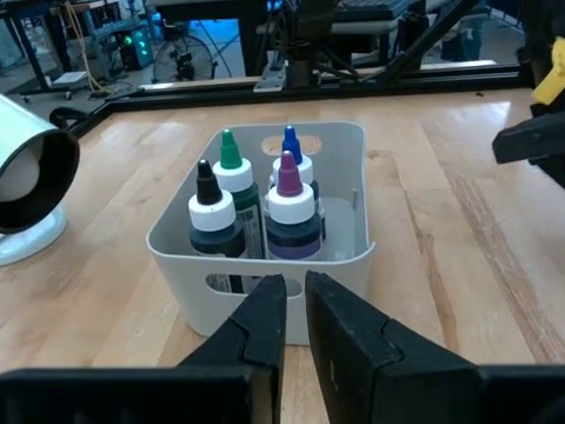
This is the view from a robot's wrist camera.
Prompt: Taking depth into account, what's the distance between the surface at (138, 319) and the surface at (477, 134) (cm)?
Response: 46.2

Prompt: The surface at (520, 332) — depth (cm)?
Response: 26.2

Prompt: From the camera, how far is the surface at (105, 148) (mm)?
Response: 580

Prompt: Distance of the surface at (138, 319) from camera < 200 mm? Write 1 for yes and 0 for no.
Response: 0

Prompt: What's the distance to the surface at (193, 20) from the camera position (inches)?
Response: 45.7

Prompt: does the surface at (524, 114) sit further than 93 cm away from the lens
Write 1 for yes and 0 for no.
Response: 0

